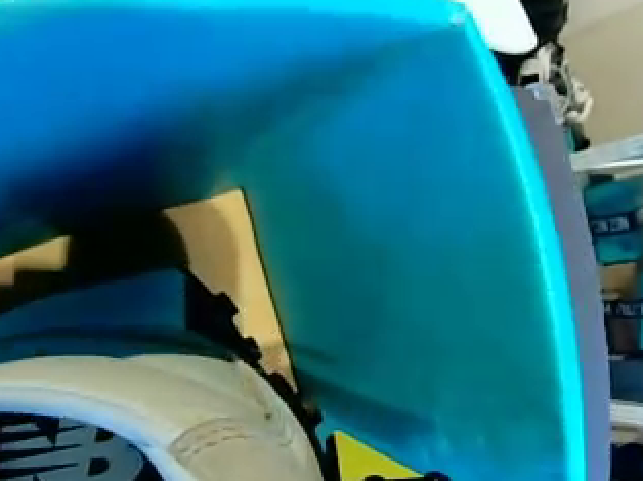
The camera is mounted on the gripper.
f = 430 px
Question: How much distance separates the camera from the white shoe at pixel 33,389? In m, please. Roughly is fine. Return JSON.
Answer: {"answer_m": 0.06}

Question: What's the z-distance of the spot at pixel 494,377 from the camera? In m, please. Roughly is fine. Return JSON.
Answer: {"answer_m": 0.09}

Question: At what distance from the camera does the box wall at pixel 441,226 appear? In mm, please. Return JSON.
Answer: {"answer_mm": 94}

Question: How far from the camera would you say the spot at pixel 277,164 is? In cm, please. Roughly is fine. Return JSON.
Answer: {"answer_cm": 15}

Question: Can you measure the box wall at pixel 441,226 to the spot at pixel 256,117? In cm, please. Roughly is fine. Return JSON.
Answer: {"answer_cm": 5}

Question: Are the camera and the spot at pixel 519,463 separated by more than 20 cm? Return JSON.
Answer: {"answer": false}

